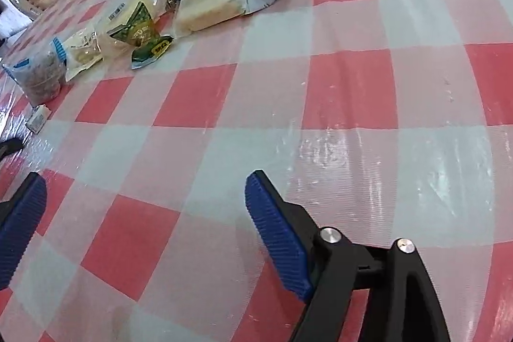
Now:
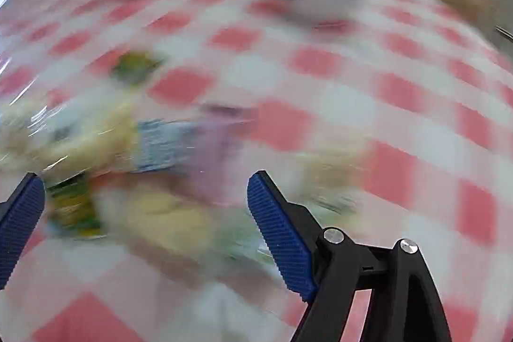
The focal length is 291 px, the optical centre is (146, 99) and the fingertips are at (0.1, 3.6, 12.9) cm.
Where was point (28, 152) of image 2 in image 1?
[97, 48]
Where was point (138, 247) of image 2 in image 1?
[199, 27]
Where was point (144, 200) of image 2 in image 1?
[187, 5]
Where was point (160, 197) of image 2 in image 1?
[196, 0]
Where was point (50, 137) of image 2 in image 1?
[107, 22]
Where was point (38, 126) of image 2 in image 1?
[96, 30]
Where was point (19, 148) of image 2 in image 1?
[88, 56]
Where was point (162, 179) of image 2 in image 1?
out of view
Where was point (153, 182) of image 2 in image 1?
out of view
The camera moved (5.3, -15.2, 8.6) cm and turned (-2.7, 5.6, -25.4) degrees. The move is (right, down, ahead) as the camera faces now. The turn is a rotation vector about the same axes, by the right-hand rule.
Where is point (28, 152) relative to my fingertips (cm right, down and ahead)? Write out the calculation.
Same point in image 1: (97, 48)
Lens distortion: small
With the camera's turn undone = (97, 48) rotated by (2.7, -5.6, 25.4) degrees = (98, 10)
Shift in y = 10 - 152 = -142 px
Pixels from centre = 10 - 99 = -89 px
Depth = (focal length * move down - pixels from centre * move ahead) / shift = (291 * (-15.2) - (-89) * 8.6) / (-142) = (-4423.2 - (-765.4)) / (-142) = -3657.8 / (-142) = 25.8 cm
Right of the camera ~ -11.2 cm
Down from the camera ~ 5.1 cm
Offset = (right, down, depth) - fingertips = (-11.2, 5.1, 25.8) - (0.1, 3.6, 12.9) = (-11.3, 1.5, 12.9) cm
Would the fingertips close on that exact spot? no
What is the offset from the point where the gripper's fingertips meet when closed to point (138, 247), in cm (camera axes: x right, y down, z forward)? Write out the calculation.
Same point in image 1: (199, 27)
Lens distortion: too large to triangulate
Depth ~ 18.0 cm
Right of the camera ~ -0.6 cm
Down from the camera ~ 10.1 cm
Offset = (right, down, depth) - fingertips = (-0.6, 10.1, 18.0) - (0.1, 3.6, 12.9) = (-0.7, 6.5, 5.1) cm
Would the fingertips close on that exact spot? no
